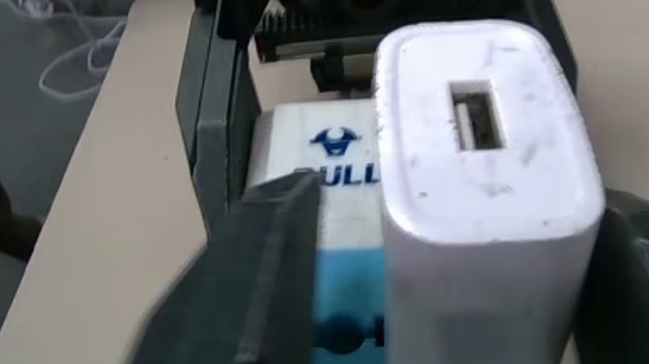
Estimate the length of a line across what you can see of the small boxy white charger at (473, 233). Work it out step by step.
Real size ~ 2.4 cm
Edge pixels: (383, 238), (595, 228)
Size in the image = sqrt((595 - 383)**2 + (238 - 228)**2) = 212 px
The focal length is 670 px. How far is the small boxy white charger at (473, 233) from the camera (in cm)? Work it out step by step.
Depth = focal length * real size / size in the image = 670 * 2.4 / 212 = 7.6 cm
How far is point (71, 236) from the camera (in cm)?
17.9
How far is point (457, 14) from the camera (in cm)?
17.1
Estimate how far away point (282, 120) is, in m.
0.142
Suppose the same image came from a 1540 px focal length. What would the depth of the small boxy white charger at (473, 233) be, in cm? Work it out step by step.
Depth = focal length * real size / size in the image = 1540 * 2.4 / 212 = 17.4 cm
